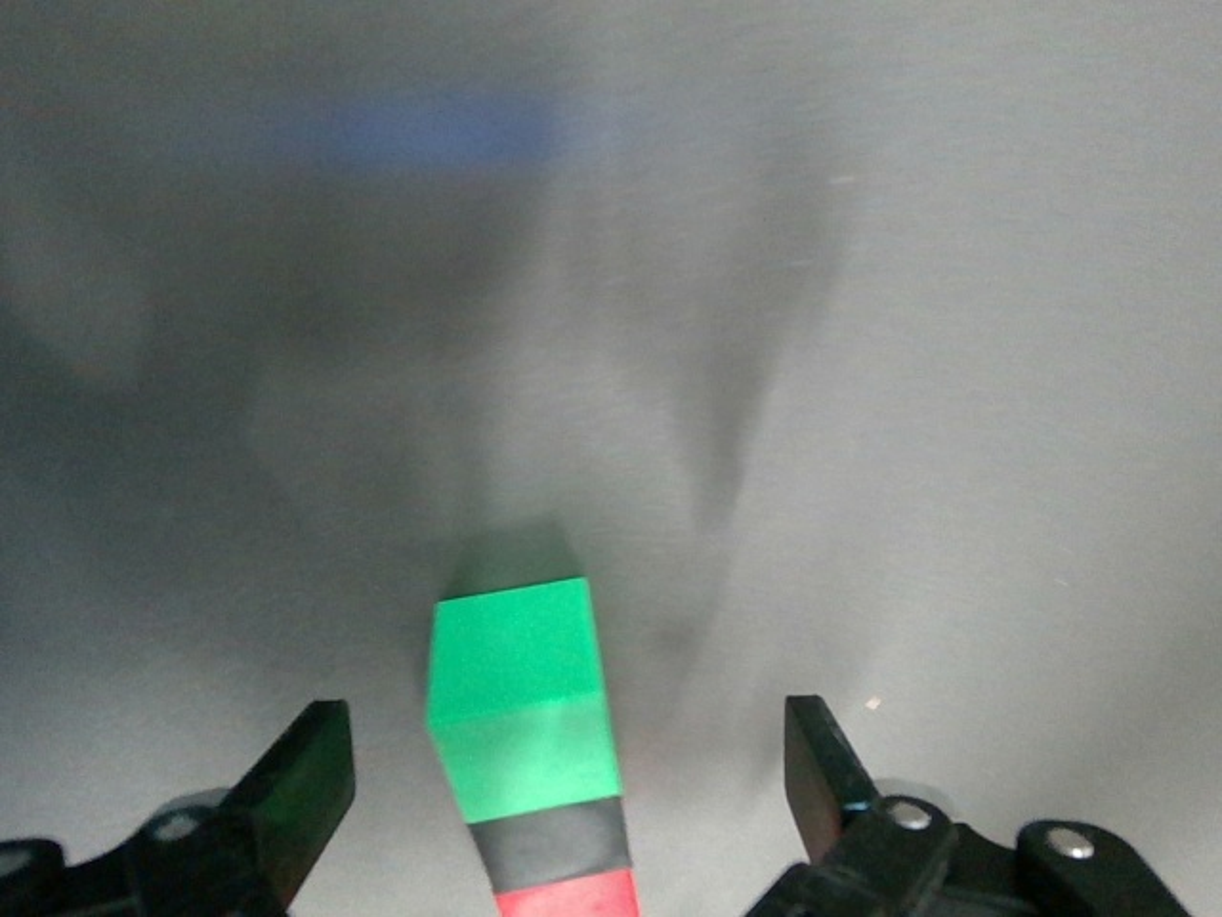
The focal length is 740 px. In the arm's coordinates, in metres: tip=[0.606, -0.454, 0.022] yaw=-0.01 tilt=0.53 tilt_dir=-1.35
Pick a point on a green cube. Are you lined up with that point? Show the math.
Green cube: pixel (520, 717)
Spot straight below the gripper: (570, 746)
Error right in the image ≈ -0.009 m
Error up in the image ≈ 0.021 m
Image right, in the arm's axes = (cos(yaw), sin(yaw)) = (cos(-0.01), sin(-0.01)) = (1.000, -0.010)
Image up, in the arm's axes = (-sin(yaw), cos(yaw)) = (0.010, 1.000)
Move = error right * image right + error up * image up = -0.009 * (1.000, -0.010) + 0.021 * (0.010, 1.000) = (-0.009, 0.021) m
New position = tip + move = (0.606, -0.454) + (-0.009, 0.021) = (0.597, -0.433) m
Distance to move = sqrt((-0.009)^2 + 0.021^2) = 0.023 m
Lined up (within 0.02 m)? 0.023 >= 0.02, so no
